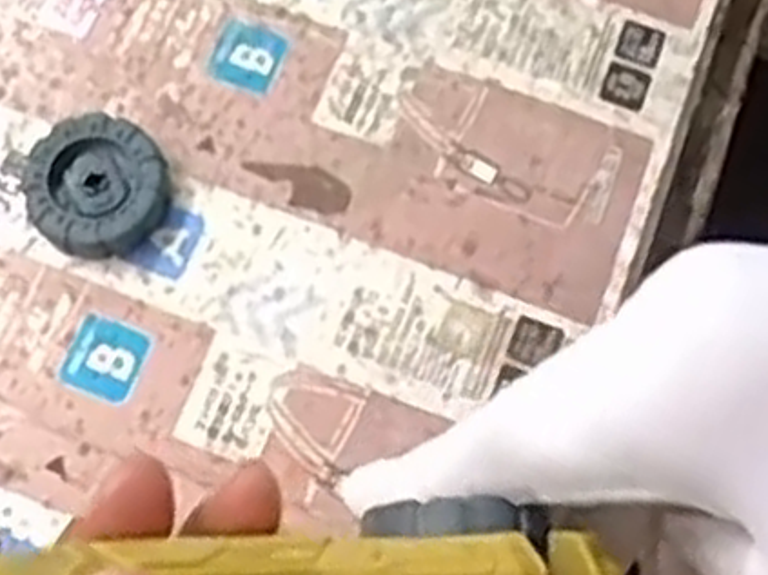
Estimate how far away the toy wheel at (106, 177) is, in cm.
35.6
